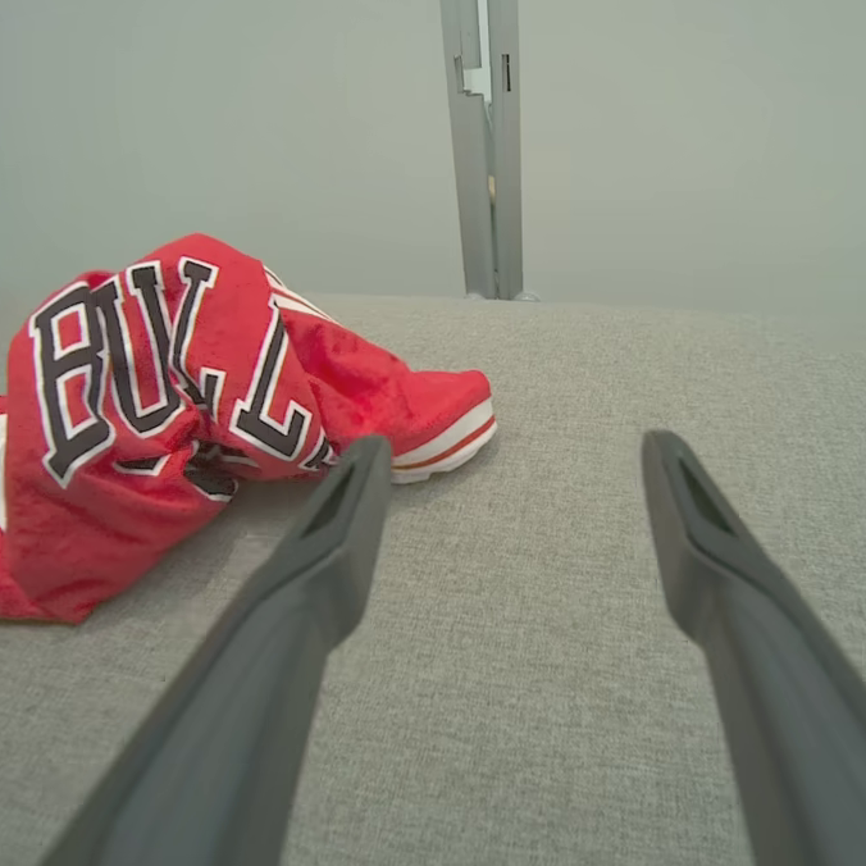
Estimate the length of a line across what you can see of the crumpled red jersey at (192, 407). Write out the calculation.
True span ~ 9.8 cm
Edges: (133, 262), (230, 501)
Apparent span = sqrt((230 - 133)**2 + (501 - 262)**2) = 258 px
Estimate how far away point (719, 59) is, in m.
0.613
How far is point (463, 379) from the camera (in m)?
0.282
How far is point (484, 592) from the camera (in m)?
0.231
